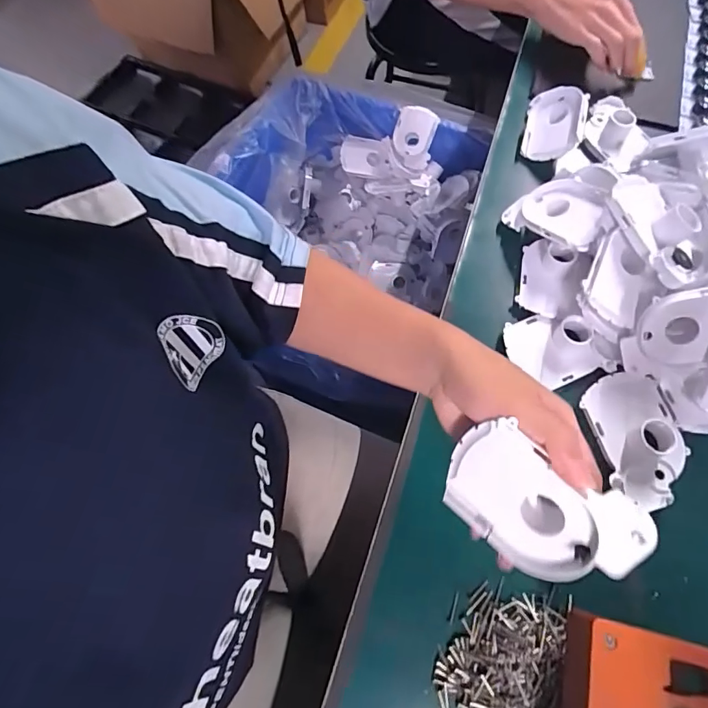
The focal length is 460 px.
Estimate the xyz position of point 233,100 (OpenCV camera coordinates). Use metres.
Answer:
(-0.364, -0.779, 1.386)

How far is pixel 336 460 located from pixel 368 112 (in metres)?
0.570

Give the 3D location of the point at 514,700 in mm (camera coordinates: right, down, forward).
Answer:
(104, 218, 305)

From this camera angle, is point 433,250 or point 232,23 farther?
point 232,23

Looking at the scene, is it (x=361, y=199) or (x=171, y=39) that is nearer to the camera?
(x=361, y=199)

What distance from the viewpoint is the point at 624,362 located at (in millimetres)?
358

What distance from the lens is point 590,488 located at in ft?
0.732

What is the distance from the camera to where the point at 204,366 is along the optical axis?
0.976 feet

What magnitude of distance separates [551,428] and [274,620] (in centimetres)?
40.2

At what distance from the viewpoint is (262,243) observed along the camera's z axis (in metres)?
0.348

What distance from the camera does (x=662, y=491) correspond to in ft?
1.090

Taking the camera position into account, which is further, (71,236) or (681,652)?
(681,652)

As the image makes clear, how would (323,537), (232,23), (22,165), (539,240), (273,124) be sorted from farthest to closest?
(232,23) → (273,124) → (323,537) → (539,240) → (22,165)

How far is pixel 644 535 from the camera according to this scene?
217mm

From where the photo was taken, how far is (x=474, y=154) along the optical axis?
71.6 centimetres

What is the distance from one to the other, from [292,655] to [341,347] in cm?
36.9

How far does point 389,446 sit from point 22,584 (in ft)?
1.320

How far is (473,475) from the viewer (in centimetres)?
26.8

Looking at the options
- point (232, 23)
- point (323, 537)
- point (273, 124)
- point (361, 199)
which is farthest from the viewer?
point (232, 23)

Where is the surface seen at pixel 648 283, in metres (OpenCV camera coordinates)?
(0.245, -0.059, 0.351)

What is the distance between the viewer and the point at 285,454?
1.685ft

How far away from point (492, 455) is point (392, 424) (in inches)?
17.80

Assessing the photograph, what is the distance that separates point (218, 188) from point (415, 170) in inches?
19.06
